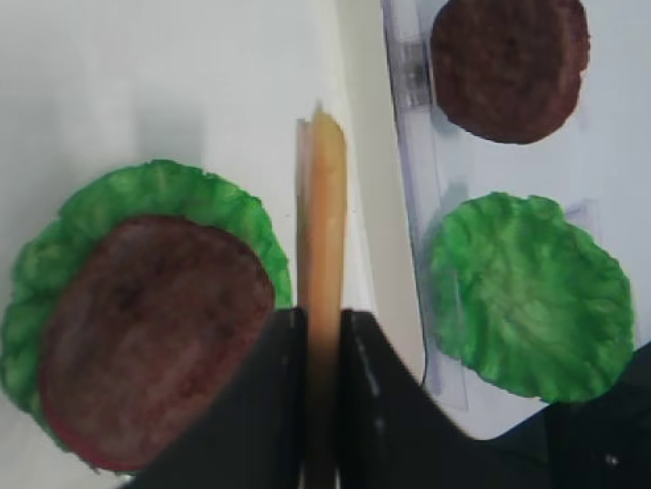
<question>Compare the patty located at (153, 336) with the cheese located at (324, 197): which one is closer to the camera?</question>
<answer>cheese</answer>
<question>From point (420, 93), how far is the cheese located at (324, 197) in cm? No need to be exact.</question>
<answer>26</answer>
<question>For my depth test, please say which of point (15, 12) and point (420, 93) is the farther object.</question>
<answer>point (420, 93)</answer>
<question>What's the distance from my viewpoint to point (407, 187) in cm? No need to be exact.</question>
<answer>36</answer>
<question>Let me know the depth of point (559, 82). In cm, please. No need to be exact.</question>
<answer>30</answer>
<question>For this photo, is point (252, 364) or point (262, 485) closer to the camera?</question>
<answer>point (262, 485)</answer>
